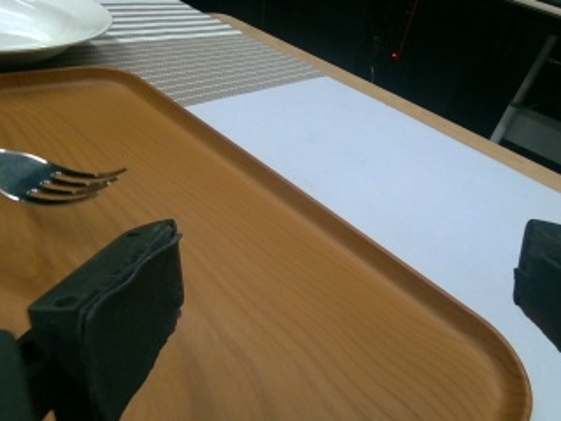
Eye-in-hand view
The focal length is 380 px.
Input: In this picture, how far from the camera is pixel [207, 148]? Use cm. Number only.
Output: 28.1
Input: I want the one farther from the camera, pixel [134, 371] or pixel [328, 335].
Output: pixel [328, 335]
Input: Which is closer to where the photo was taken from, pixel [25, 32] or pixel [221, 148]?
Output: pixel [221, 148]
Input: Which one is less deep in the scene, pixel [344, 234] or pixel [481, 76]?
Output: pixel [344, 234]
Input: If I drew a straight line from pixel [481, 76] to pixel [328, 335], how long would it be? Use cm. Number only.
Output: 165.0
Input: If I drew a straight line from pixel [207, 148] to pixel [221, 148], how long would it be? Use cm. Number only.
Output: 1.1
